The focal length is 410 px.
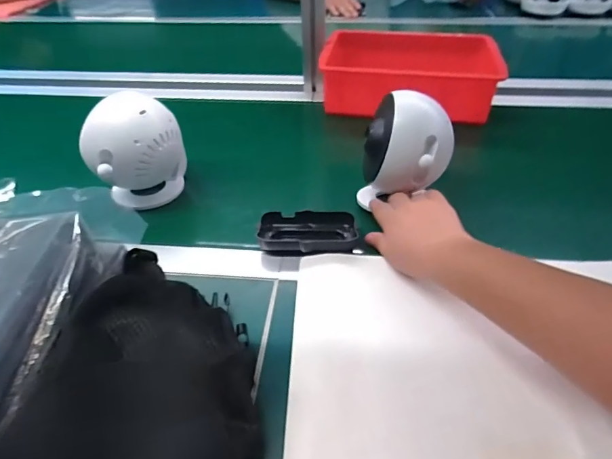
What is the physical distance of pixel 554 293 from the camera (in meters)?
0.305

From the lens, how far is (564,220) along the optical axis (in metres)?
0.815

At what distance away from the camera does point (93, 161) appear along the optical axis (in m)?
0.470

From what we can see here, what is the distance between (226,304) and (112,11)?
4.818ft

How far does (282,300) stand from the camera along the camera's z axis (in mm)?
402

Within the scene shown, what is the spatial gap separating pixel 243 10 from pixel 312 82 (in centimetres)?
82.5

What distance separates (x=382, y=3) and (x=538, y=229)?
107.2 centimetres

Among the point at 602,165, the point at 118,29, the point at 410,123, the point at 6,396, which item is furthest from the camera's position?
the point at 118,29

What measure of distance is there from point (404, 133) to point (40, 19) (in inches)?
54.36

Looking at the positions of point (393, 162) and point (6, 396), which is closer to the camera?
point (6, 396)

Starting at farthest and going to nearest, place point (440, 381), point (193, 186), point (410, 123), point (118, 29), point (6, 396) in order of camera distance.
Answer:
point (118, 29), point (193, 186), point (410, 123), point (440, 381), point (6, 396)

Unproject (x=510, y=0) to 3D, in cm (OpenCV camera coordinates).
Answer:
(58.8, -65.7, 117.3)

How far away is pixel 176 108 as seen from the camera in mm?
816

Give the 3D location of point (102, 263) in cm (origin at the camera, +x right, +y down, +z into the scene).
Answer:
(-17.9, 3.0, 36.0)

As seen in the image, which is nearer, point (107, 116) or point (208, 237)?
point (107, 116)

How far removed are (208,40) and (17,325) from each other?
141.5 cm

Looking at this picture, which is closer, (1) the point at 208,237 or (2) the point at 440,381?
(2) the point at 440,381

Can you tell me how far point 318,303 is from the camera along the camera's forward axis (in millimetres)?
395

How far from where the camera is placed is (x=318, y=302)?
396 millimetres

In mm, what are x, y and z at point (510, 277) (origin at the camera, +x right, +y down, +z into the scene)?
(166, 39, 330)

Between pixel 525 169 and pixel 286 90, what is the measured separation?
54.6cm

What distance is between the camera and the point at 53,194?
36.9 cm

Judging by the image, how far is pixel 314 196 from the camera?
0.879m
